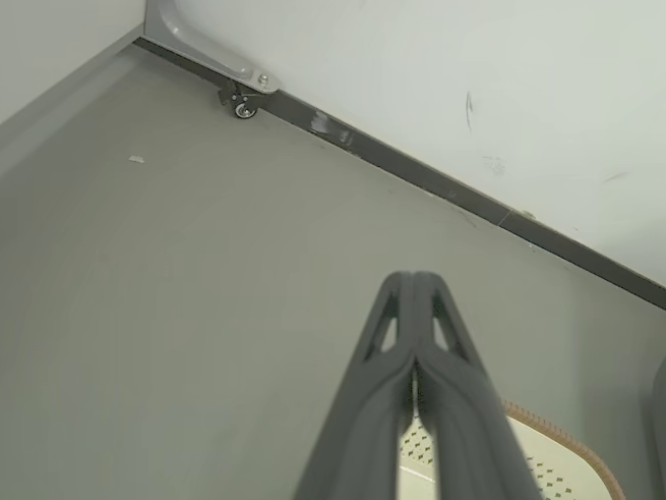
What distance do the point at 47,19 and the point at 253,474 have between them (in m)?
0.545

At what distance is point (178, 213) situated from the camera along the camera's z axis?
712 millimetres

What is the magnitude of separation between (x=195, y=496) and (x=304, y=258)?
0.318 meters

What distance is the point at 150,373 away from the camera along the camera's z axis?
58.1 cm

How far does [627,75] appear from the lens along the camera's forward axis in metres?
0.634

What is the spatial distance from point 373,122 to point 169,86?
338mm

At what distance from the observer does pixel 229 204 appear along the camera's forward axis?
743 millimetres

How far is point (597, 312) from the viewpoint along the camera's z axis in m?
0.820

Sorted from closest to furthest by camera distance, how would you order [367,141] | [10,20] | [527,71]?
[10,20] → [527,71] → [367,141]

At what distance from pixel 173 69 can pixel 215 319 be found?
1.547 ft

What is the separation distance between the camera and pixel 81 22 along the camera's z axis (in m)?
0.651

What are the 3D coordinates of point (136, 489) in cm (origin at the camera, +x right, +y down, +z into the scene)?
(-17.9, 22.2, 51.0)

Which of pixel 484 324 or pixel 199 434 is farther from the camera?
pixel 484 324

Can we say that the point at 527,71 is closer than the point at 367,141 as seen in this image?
Yes

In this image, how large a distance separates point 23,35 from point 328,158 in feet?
1.446

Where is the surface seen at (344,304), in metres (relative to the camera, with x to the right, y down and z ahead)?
(0.018, 0.076, 0.695)

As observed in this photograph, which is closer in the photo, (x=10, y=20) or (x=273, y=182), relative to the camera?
(x=10, y=20)

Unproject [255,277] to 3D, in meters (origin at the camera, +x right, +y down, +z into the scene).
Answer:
(-0.097, 0.036, 0.683)

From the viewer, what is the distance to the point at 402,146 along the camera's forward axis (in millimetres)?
857

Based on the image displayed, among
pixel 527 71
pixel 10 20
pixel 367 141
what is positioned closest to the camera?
pixel 10 20

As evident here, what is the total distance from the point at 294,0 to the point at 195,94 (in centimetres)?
23.4

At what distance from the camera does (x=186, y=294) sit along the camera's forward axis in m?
0.645

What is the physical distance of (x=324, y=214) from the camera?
30.75 inches
